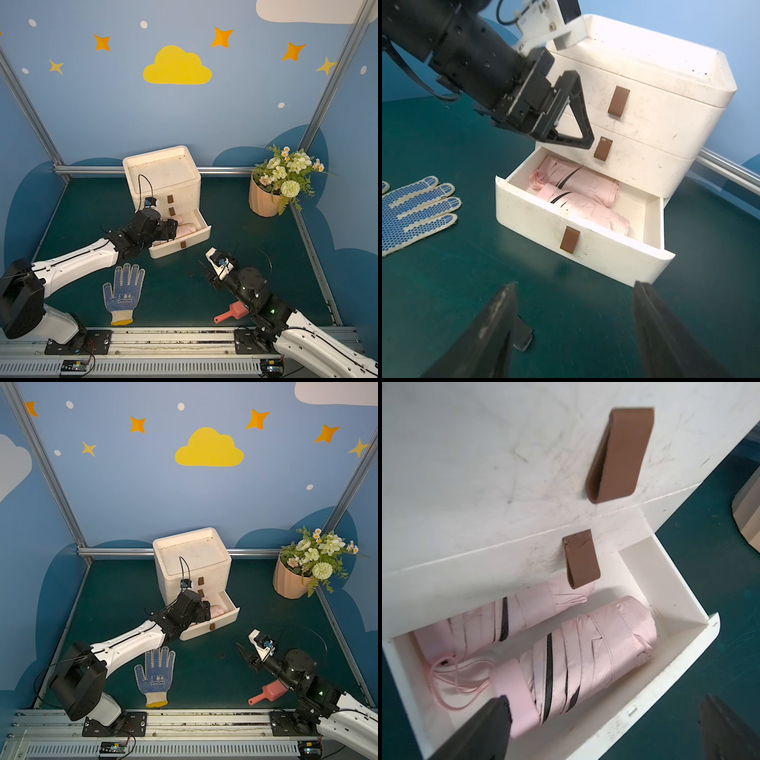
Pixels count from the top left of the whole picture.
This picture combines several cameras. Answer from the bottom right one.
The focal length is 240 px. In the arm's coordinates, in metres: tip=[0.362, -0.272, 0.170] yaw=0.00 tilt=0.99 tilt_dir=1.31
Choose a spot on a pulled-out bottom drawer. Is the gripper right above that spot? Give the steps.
Pulled-out bottom drawer: at (674, 666)
Spot straight below the gripper: (558, 694)
Offset right in the image ≈ 0.092 m
Offset up in the image ≈ 0.019 m
Image right, in the arm's axes = (cos(yaw), sin(yaw)) = (cos(0.00), sin(0.00)) = (1.000, 0.000)
Image up, in the arm's axes = (-sin(yaw), cos(yaw)) = (0.000, 1.000)
Move = offset right × image right + offset up × image up = 0.092 × (1.000, 0.000) + 0.019 × (0.000, 1.000) = (0.092, 0.019) m
New position = tip + move = (0.362, -0.272) + (0.092, 0.019) = (0.454, -0.253) m
Length of the move = √(0.092² + 0.019²) = 0.094 m
Lined up (within 0.02 m)? 0.094 ≥ 0.02, so no
